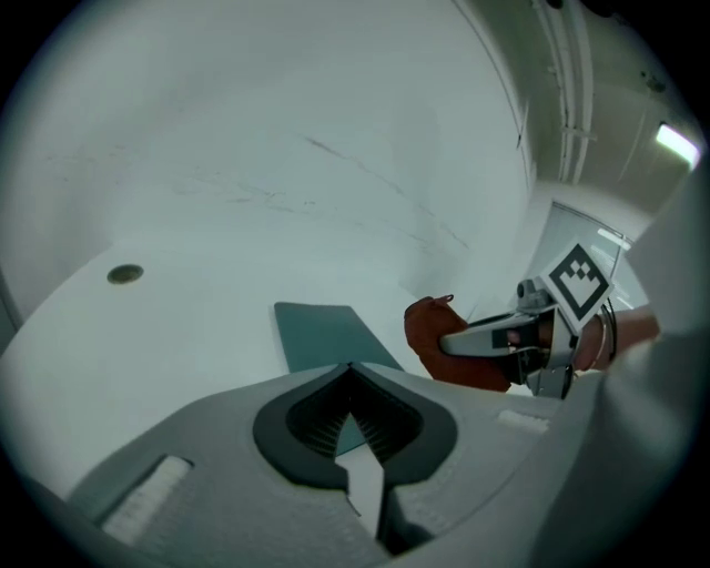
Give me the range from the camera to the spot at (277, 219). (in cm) 34.9 cm
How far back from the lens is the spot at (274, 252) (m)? 0.379 m
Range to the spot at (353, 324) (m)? 0.290 m
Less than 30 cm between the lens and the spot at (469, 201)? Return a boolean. False
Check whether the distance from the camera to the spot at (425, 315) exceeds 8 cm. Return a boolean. True
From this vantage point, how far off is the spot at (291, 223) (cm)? 36.9 cm
